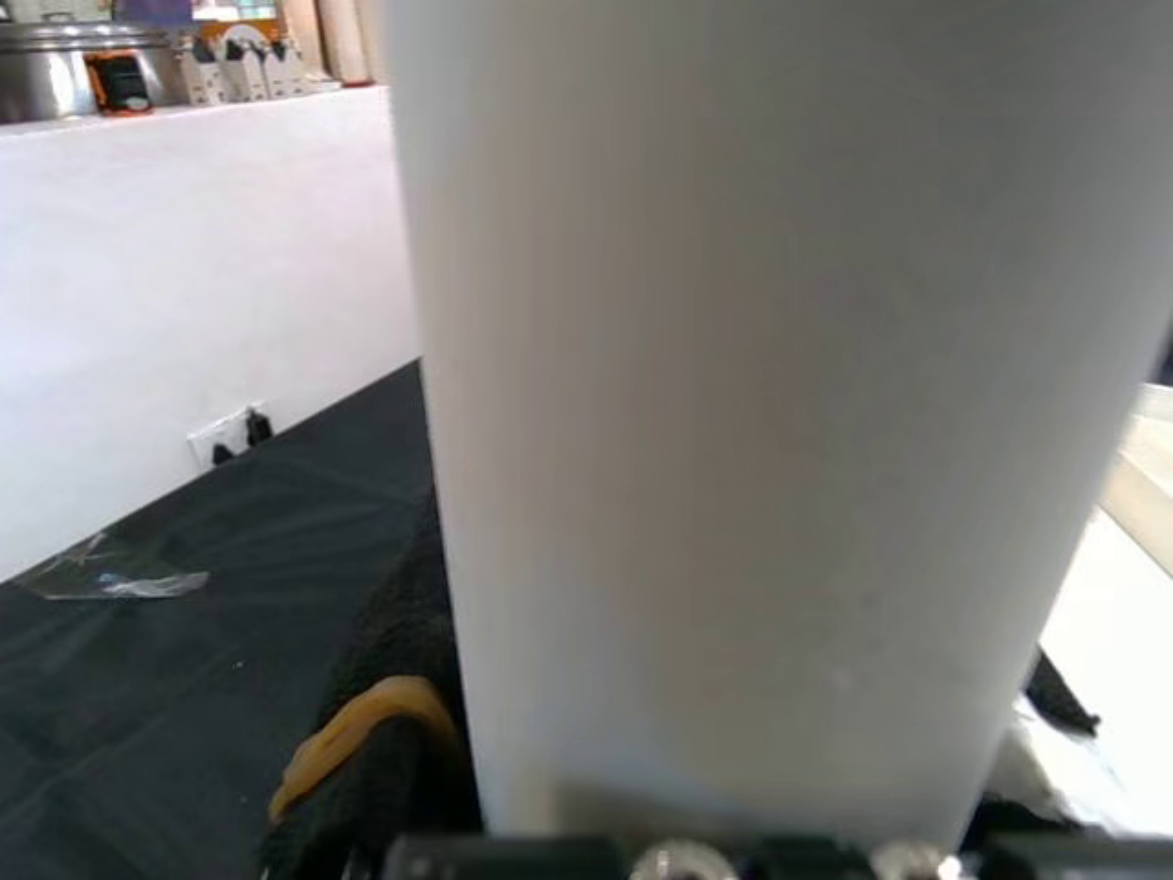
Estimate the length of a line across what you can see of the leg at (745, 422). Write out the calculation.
Real size ≈ 5.1 cm
Endpoints: (429, 422), (1126, 422)
Size in the image = 1126 − 429 = 697 px
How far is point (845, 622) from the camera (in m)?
0.055
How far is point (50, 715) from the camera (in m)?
0.324
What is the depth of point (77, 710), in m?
0.328
